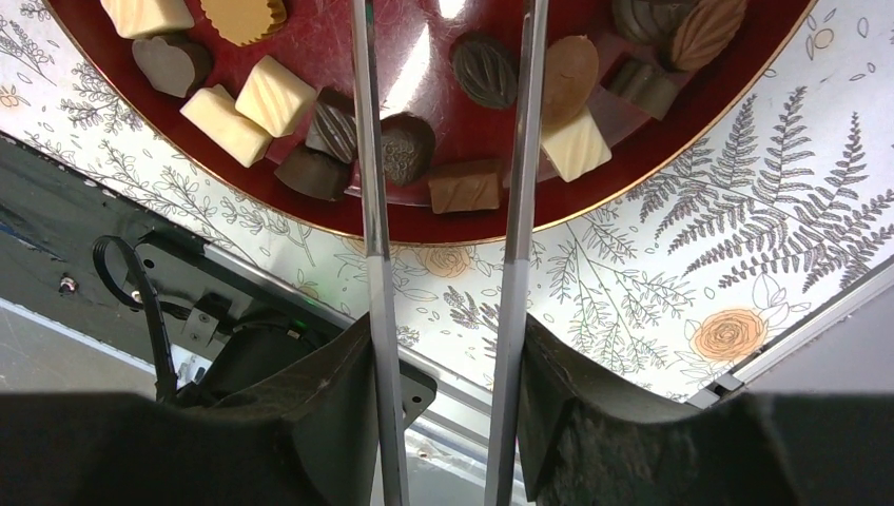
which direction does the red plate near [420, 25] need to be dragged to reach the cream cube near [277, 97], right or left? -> left
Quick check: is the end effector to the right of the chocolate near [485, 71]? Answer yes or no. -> no
